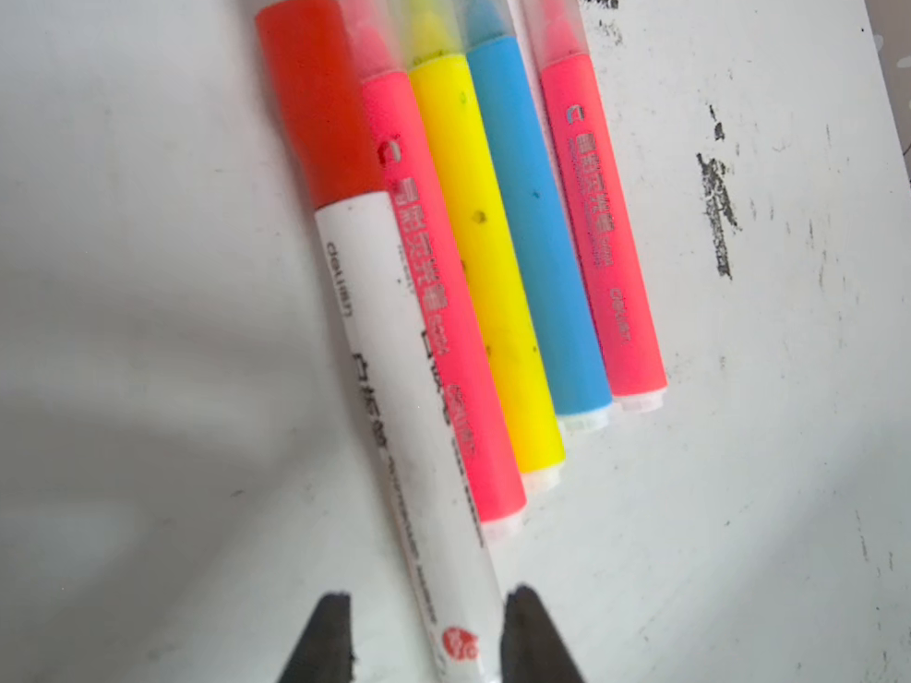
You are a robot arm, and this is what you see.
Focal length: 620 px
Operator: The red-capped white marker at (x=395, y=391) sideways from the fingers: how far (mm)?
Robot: 5 to the left
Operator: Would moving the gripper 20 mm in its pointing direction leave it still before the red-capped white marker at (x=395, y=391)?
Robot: Yes
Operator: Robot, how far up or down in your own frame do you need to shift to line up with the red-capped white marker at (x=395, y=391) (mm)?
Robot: 12 up
